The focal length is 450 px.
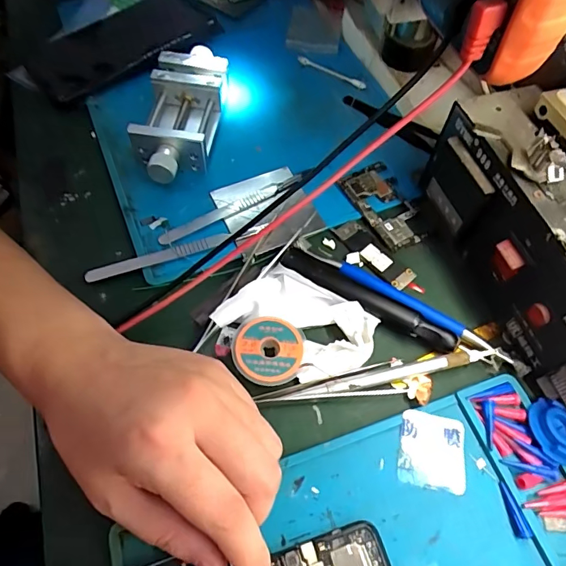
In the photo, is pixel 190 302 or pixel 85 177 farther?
pixel 85 177

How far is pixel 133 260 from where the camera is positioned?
30.5 centimetres

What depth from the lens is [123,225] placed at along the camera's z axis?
32.7cm

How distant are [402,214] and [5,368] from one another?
0.273 meters

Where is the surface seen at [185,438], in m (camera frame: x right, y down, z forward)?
(-0.040, 0.064, 0.185)

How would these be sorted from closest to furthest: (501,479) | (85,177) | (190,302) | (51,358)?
1. (51,358)
2. (501,479)
3. (190,302)
4. (85,177)

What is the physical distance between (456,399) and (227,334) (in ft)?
0.484

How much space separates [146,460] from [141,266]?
0.157 metres

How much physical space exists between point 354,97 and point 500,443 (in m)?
0.296

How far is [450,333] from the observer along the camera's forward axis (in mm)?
283

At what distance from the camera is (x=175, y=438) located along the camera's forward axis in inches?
7.22

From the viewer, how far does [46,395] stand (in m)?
0.214

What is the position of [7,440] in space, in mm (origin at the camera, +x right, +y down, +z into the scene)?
(-591, 337, 959)

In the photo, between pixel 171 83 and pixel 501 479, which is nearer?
pixel 501 479

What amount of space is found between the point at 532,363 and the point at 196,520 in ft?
0.697

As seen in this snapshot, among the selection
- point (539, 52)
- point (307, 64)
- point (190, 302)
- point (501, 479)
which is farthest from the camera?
point (307, 64)

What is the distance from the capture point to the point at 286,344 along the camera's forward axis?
10.82 inches

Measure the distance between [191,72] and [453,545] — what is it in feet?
1.217

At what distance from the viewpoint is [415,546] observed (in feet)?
0.767

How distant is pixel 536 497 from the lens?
0.792ft

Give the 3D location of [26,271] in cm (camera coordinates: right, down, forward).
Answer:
(-15.1, -0.6, 26.3)

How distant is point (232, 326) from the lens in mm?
290

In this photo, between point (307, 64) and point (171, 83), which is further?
point (307, 64)
